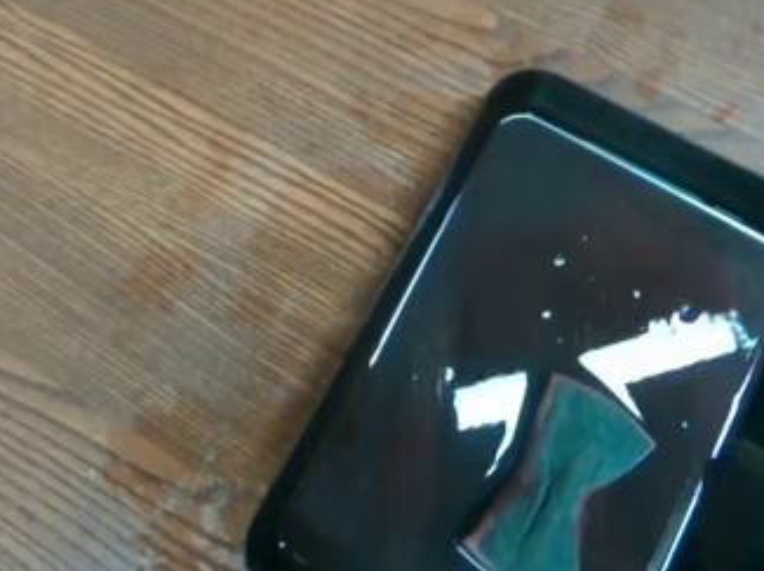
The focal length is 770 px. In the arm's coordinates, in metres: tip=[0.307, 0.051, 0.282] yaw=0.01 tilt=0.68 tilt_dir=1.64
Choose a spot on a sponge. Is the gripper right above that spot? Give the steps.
Sponge: pixel (555, 471)
Where the gripper would land: (359, 404)
Gap right in the picture ≈ 0.094 m
Gap up in the picture ≈ -0.031 m
Picture right, in the arm's axes = (cos(yaw), sin(yaw)) = (cos(0.01), sin(0.01)) = (1.000, 0.010)
Picture up, in the arm's axes = (-sin(yaw), cos(yaw)) = (-0.010, 1.000)
Move = gap right × picture right + gap up × picture up = 0.094 × (1.000, 0.010) + (-0.031) × (-0.010, 1.000) = (0.094, -0.030) m
Target = tip + move = (0.307, 0.051) + (0.094, -0.030) = (0.401, 0.021) m
Length of the move = √(0.094² + (-0.030)²) = 0.099 m
Lined up (within 0.02 m)? 0.099 ≥ 0.02, so no
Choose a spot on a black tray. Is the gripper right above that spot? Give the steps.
Black tray: pixel (591, 367)
Where the gripper would land: (359, 404)
Gap right in the picture ≈ 0.113 m
Gap up in the picture ≈ 0.018 m
Picture right, in the arm's axes = (cos(yaw), sin(yaw)) = (cos(0.01), sin(0.01)) = (1.000, 0.010)
Picture up, in the arm's axes = (-sin(yaw), cos(yaw)) = (-0.010, 1.000)
Move = gap right × picture right + gap up × picture up = 0.113 × (1.000, 0.010) + 0.018 × (-0.010, 1.000) = (0.113, 0.019) m
Target = tip + move = (0.307, 0.051) + (0.113, 0.019) = (0.420, 0.070) m
Length of the move = √(0.113² + 0.019²) = 0.115 m
Lined up (within 0.02 m)? 0.115 ≥ 0.02, so no
